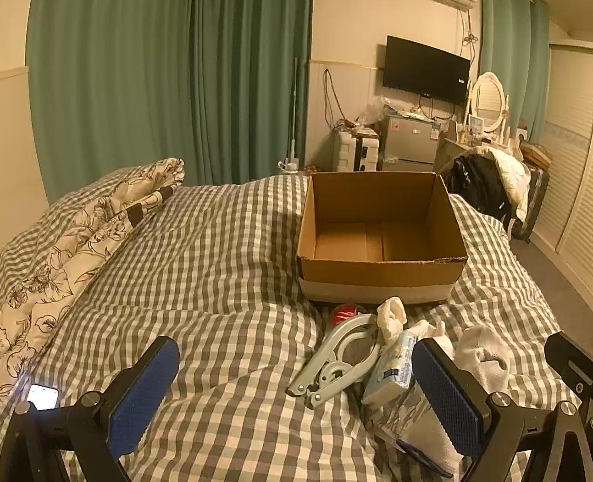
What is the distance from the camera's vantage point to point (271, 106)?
2.080 metres

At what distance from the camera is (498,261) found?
1.302 feet

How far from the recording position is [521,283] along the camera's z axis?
0.357 meters

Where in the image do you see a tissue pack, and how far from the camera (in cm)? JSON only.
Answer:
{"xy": [391, 367], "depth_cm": 22.5}

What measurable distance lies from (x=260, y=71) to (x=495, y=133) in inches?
78.88

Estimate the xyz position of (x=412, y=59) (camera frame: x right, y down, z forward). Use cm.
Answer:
(87.1, -139.0, 169.1)

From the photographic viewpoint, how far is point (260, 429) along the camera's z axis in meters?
0.181

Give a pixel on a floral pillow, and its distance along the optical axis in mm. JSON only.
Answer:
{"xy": [54, 275], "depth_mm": 343}

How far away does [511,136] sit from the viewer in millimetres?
1847

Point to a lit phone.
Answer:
[42,397]

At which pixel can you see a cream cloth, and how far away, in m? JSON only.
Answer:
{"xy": [391, 314], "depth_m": 0.283}

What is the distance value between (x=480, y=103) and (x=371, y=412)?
2499 mm

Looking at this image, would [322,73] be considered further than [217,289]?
Yes

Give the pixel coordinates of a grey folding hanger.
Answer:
(338, 362)

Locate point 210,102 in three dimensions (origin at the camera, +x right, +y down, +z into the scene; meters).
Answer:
(-0.682, -1.117, 2.004)

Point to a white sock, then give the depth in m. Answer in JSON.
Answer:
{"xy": [485, 358], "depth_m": 0.180}

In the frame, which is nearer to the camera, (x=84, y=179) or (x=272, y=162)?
(x=84, y=179)

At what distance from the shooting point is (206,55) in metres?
1.797

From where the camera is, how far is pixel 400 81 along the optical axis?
1807 millimetres

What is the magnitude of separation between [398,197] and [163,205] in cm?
53.0

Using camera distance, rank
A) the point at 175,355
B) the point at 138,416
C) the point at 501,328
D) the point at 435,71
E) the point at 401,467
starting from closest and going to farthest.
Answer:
the point at 138,416 < the point at 175,355 < the point at 401,467 < the point at 501,328 < the point at 435,71

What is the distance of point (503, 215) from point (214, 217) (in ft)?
4.247

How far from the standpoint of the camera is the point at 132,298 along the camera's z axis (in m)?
0.405
